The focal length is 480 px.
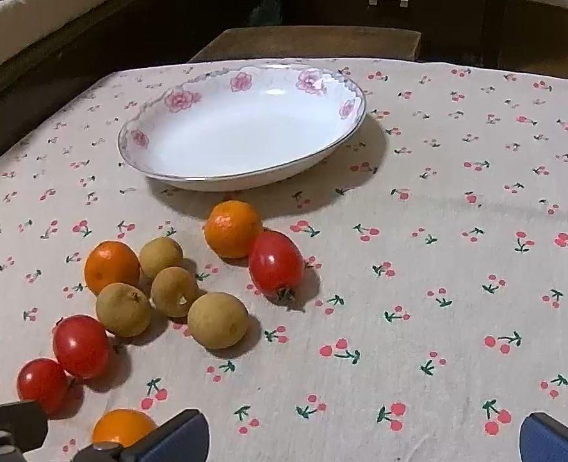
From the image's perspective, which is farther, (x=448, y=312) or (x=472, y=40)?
(x=472, y=40)

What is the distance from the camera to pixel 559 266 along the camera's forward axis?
0.239 meters

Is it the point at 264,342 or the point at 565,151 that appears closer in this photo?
the point at 264,342

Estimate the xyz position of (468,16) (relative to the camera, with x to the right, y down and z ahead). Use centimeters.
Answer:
(40.6, -52.3, 98.8)

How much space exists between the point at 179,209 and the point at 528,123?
28.5cm

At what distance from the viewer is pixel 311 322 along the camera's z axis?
0.236 metres

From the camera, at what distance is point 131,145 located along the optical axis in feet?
1.125

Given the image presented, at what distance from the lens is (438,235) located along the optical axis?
270mm

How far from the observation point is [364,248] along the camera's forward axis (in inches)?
10.57

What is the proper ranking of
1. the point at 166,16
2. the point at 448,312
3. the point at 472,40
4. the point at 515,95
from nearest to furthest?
1. the point at 448,312
2. the point at 515,95
3. the point at 166,16
4. the point at 472,40

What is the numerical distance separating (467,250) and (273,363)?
128 mm

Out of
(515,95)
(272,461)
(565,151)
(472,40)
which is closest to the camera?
(272,461)

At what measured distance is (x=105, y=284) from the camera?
0.249 m

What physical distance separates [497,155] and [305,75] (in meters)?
0.174

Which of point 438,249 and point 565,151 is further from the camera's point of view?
point 565,151

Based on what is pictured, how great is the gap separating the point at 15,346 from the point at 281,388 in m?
0.167

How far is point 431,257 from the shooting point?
25.8cm

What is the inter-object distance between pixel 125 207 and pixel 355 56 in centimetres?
32.8

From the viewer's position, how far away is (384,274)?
0.830ft

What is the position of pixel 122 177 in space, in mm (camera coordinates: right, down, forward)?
(-127, -45, 360)

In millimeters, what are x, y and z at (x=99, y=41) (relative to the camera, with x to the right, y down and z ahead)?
(-245, -250, 556)

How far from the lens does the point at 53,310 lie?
0.266m

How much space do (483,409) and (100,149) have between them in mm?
364
